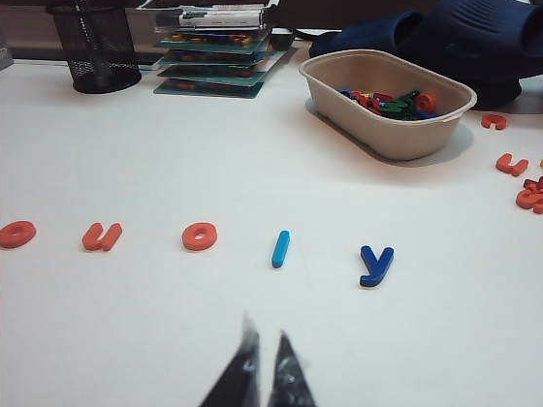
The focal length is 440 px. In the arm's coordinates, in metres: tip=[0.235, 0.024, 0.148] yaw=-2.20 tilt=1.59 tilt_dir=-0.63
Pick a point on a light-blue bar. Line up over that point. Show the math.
Light-blue bar: at (280, 248)
Where the gripper would land: below the image
Offset right in the image ≈ -0.018 m
Offset up in the image ≈ 0.172 m
Image right, in the arm's axes = (cos(yaw), sin(yaw)) = (cos(-2.20), sin(-2.20)) = (-0.589, -0.808)
Image up, in the arm's axes = (-sin(yaw), cos(yaw)) = (0.808, -0.589)
Move = offset right * image right + offset up * image up = -0.018 * (-0.589, -0.808) + 0.172 * (0.808, -0.589) = (0.150, -0.087) m
Target = tip + move = (0.235, 0.024) + (0.150, -0.087) = (0.385, -0.063) m
Distance to move = sqrt(0.150^2 + (-0.087)^2) = 0.173 m
Lined up already (within 0.02 m)? 0.173 >= 0.02, so no
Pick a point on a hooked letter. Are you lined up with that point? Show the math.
Hooked letter: at (102, 236)
Where the gripper would land: below the image
Offset right in the image ≈ -0.150 m
Offset up in the image ≈ 0.189 m
Image right, in the arm's axes = (cos(yaw), sin(yaw)) = (cos(-2.20), sin(-2.20)) = (-0.589, -0.808)
Image up, in the arm's axes = (-sin(yaw), cos(yaw)) = (0.808, -0.589)
Move = offset right * image right + offset up * image up = -0.150 * (-0.589, -0.808) + 0.189 * (0.808, -0.589) = (0.241, 0.010) m
Target = tip + move = (0.235, 0.024) + (0.241, 0.010) = (0.476, 0.034) m
Distance to move = sqrt(0.241^2 + 0.010^2) = 0.241 m
Lined up (within 0.02 m)? 0.241 >= 0.02, so no
